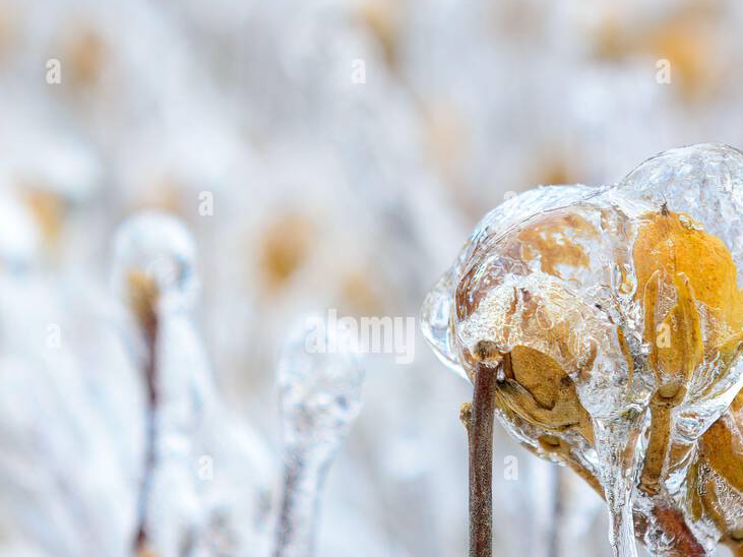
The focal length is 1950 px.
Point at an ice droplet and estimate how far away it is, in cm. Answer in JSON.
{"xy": [318, 389], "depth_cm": 16.2}
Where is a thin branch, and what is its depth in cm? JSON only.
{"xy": [142, 554], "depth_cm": 18.4}
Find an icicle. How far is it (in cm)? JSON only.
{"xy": [623, 522], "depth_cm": 13.3}
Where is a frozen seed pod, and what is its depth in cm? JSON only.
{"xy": [625, 319], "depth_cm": 13.1}
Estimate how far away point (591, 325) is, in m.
0.130
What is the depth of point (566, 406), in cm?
13.2
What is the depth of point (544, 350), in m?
0.130
